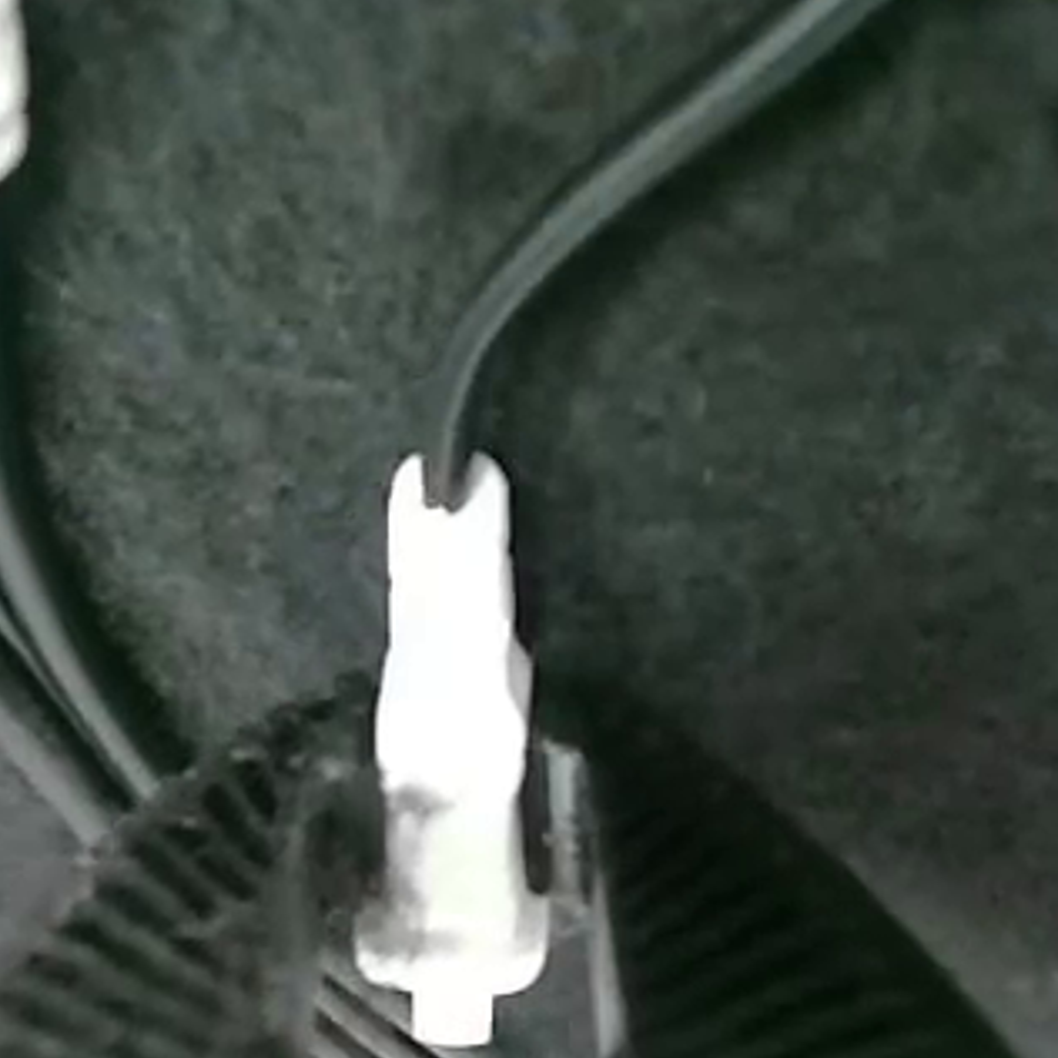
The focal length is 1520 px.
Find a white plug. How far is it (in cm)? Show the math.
Location: (450, 708)
Edges: (376, 751), (527, 751)
Span in the image = 527 - 376 = 151 px
True span ≈ 1.1 cm
Distance from the camera = focal length · true span / span in the image = 1520 · 1.1 / 151 = 11.1 cm
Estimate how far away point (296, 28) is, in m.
0.087
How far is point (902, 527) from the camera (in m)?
0.100
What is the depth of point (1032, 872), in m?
0.119
